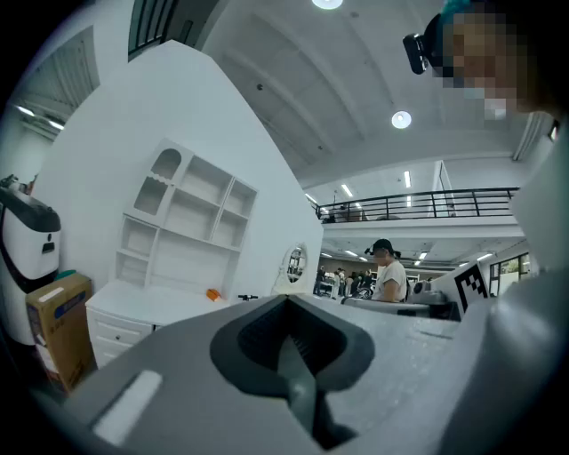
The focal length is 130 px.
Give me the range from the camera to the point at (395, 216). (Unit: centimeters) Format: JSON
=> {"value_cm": 351.7}
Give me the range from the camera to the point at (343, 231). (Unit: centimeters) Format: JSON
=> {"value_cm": 414.6}
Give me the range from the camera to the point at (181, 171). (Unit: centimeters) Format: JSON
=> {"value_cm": 82.4}
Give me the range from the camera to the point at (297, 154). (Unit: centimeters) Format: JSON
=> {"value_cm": 514.4}
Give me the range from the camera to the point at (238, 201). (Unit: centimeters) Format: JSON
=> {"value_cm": 141.4}
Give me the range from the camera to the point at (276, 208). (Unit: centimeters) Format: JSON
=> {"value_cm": 177.8}
